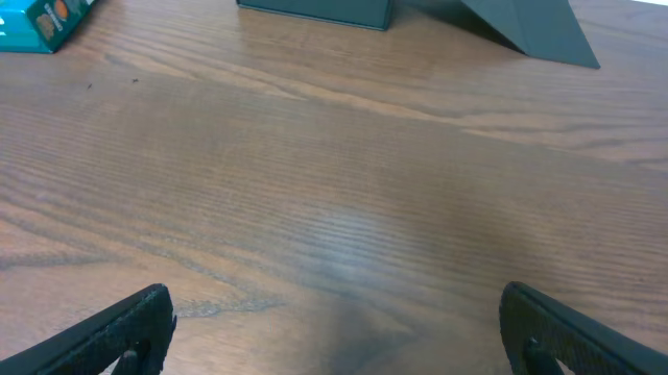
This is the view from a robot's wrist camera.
- What's the straight-line gap from fingertip to the teal packet near 38,21?
- Approx. 37.7 centimetres
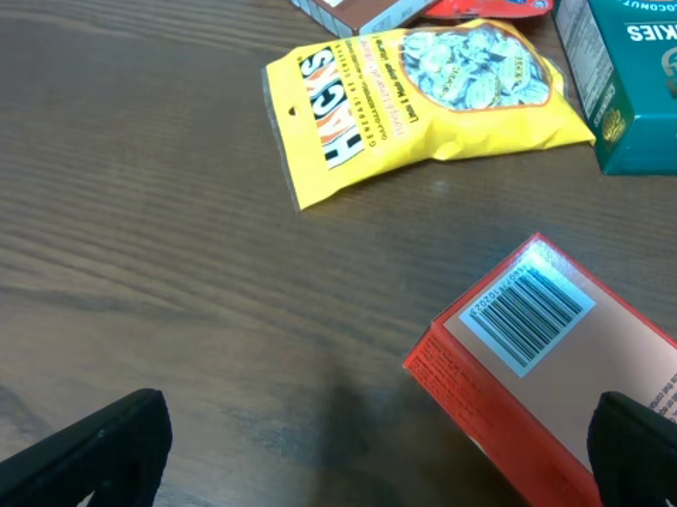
- What's the straight-line gap from fingertip to the red-orange carton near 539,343?
- Approx. 8.1 centimetres
